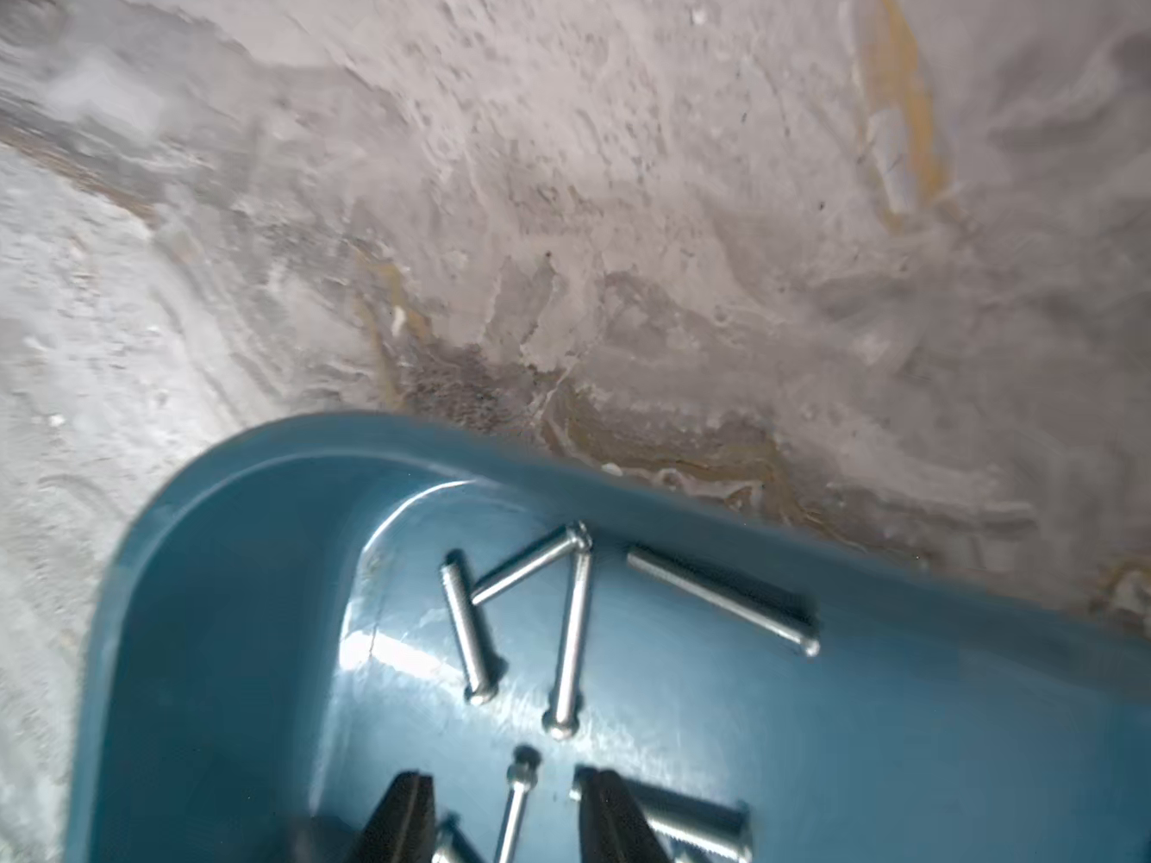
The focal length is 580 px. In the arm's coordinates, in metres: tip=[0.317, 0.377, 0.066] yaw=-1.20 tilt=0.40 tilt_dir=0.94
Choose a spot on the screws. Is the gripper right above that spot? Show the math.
Screws: at (514, 822)
Where the gripper would land: (561, 666)
Offset right in the image ~ -0.011 m
Offset up in the image ~ -0.041 m
Image right, in the arm's axes = (cos(yaw), sin(yaw)) = (cos(-1.20), sin(-1.20)) = (0.362, -0.932)
Image up, in the arm's axes = (-sin(yaw), cos(yaw)) = (0.932, 0.362)
Move = offset right * image right + offset up * image up = -0.011 * (0.362, -0.932) + (-0.041) * (0.932, 0.362) = (-0.042, -0.005) m
New position = tip + move = (0.317, 0.377) + (-0.042, -0.005) = (0.275, 0.372) m
Distance to move = sqrt((-0.042)**2 + (-0.005)**2) = 0.042 m
Lined up (within 0.02 m)? 0.042 >= 0.02, so no
